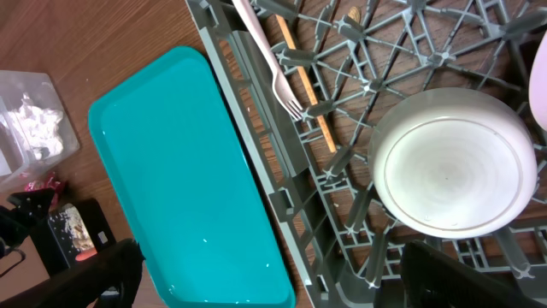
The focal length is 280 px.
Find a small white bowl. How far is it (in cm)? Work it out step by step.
Pixel: (453, 166)
Endpoints: (434, 90), (470, 236)
Size in the image = sqrt((470 - 434)**2 + (236 - 90)**2) = 150 px
True size ~ 10.8 cm
Depth = focal length * true size / size in the image = 280 * 10.8 / 150 = 20.2 cm
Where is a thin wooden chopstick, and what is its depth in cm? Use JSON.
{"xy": [282, 21], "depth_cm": 27.8}
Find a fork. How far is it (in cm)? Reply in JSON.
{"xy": [284, 93], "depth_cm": 30.3}
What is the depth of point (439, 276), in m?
0.075
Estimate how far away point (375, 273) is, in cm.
25.2
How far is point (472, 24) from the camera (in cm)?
23.3
